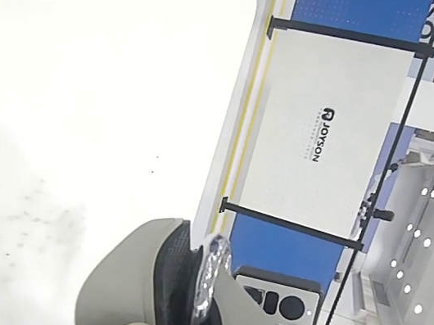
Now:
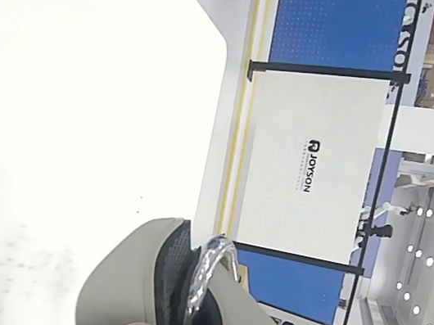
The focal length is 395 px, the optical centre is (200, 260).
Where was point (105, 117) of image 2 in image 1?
[129, 69]
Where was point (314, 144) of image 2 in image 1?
[328, 112]
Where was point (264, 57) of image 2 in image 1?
[287, 15]
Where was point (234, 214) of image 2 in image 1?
[240, 175]
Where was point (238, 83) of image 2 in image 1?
[257, 40]
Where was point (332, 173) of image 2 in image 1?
[343, 145]
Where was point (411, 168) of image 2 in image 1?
[422, 146]
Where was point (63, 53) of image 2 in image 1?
out of view
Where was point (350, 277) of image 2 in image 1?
[348, 251]
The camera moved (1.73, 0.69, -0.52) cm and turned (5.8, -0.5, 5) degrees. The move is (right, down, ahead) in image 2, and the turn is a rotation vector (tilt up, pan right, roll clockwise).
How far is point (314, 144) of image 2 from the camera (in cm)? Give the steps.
Same point in image 1: (328, 112)
Lens distortion: small
Without the rotation = (328, 112) rotated by (-5.8, 0.5, -5) degrees = (316, 145)
Shift in x = 316 − 314 = 2 px, too small to triangulate
Estimated depth ≈ 297.6 cm
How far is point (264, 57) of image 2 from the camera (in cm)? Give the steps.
Same point in image 1: (287, 15)
Lens distortion: too large to triangulate
Estimated depth ≈ 299.5 cm
